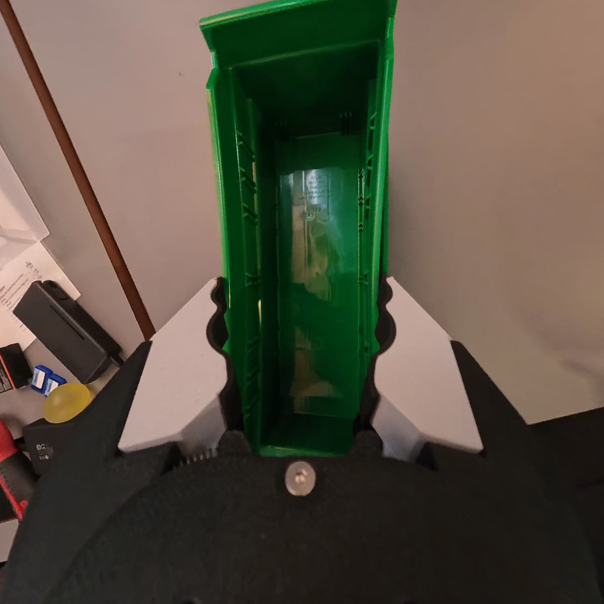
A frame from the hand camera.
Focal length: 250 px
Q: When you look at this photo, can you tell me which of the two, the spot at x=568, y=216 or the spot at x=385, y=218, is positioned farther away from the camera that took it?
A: The more distant is the spot at x=568, y=216.
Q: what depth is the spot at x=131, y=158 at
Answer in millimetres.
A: 290 millimetres.
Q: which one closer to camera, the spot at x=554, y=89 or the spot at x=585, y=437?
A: That would be the spot at x=554, y=89.
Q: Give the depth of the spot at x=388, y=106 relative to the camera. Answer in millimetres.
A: Somewhere near 129 millimetres.
